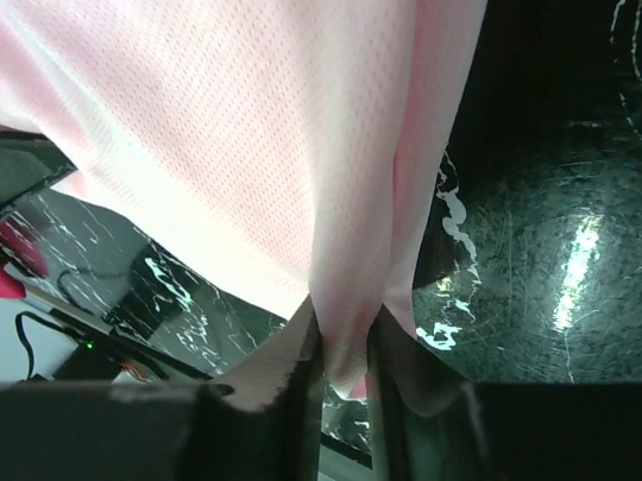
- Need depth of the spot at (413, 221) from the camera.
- roughly 11.8 centimetres
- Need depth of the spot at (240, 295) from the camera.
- roughly 20.3 centimetres
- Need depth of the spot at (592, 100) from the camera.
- roughly 8.4 centimetres
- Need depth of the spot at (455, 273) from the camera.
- roughly 14.3 centimetres
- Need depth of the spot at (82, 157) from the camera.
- roughly 18.4 centimetres
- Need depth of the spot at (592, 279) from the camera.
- roughly 11.5 centimetres
